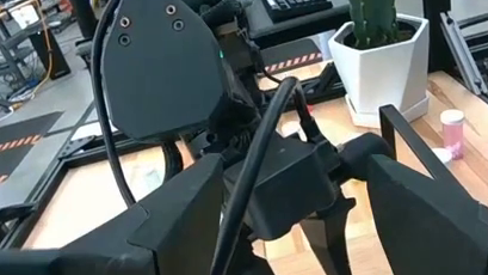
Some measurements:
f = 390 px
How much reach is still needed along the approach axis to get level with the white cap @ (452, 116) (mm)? 352 mm ahead.
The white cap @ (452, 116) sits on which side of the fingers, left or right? Going by the photo, right.
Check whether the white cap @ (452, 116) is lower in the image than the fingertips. No.
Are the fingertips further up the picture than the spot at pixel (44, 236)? Yes.
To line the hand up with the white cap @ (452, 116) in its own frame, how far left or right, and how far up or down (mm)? Move 229 mm right and 125 mm down.
